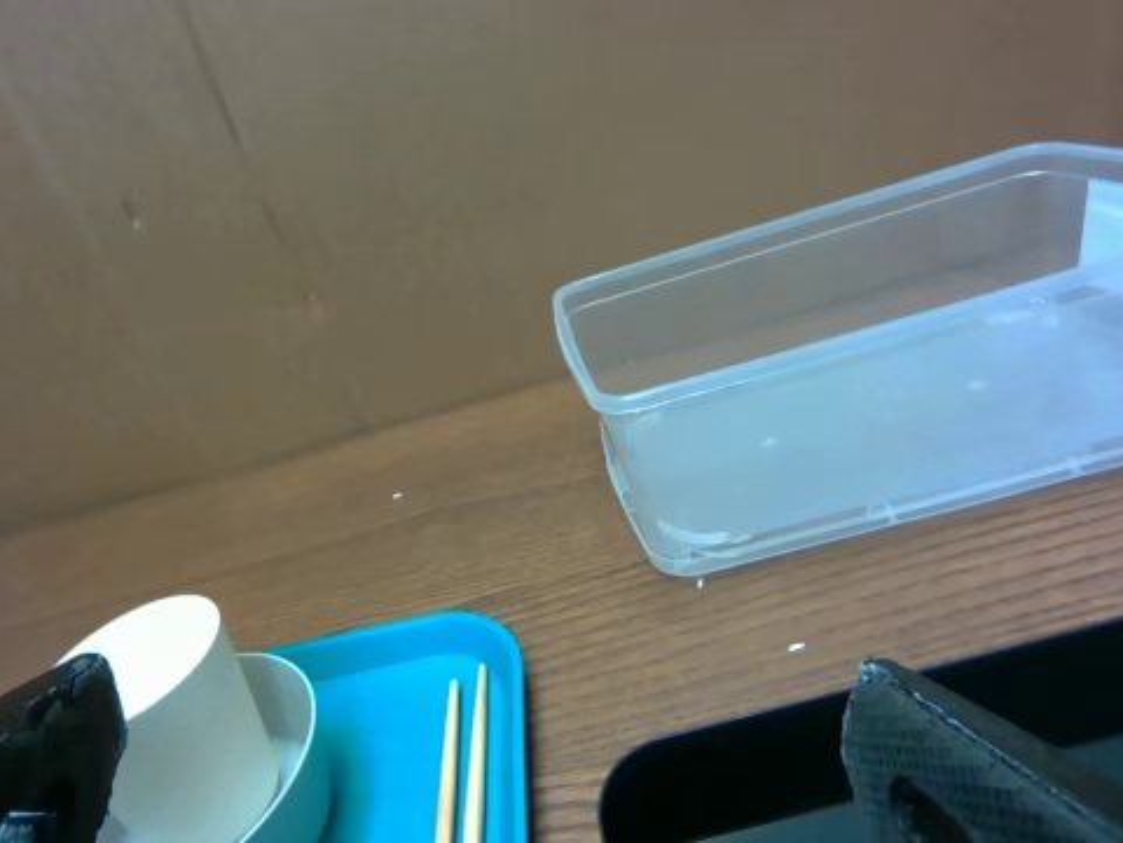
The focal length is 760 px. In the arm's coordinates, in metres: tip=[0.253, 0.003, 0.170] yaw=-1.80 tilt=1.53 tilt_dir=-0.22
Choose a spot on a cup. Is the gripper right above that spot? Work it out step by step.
Cup: pixel (197, 769)
Where the gripper would land: below the image
Error right in the image ~ -0.149 m
Error up in the image ~ 0.120 m
Image right, in the arm's axes = (cos(yaw), sin(yaw)) = (cos(-1.80), sin(-1.80)) = (-0.227, -0.974)
Image up, in the arm's axes = (-sin(yaw), cos(yaw)) = (0.974, -0.227)
Move = error right * image right + error up * image up = -0.149 * (-0.227, -0.974) + 0.120 * (0.974, -0.227) = (0.151, 0.118) m
Target = tip + move = (0.253, 0.003) + (0.151, 0.118) = (0.404, 0.121) m
Distance to move = sqrt(0.151**2 + 0.118**2) = 0.192 m
Lined up (within 0.02 m)? 0.192 >= 0.02, so no
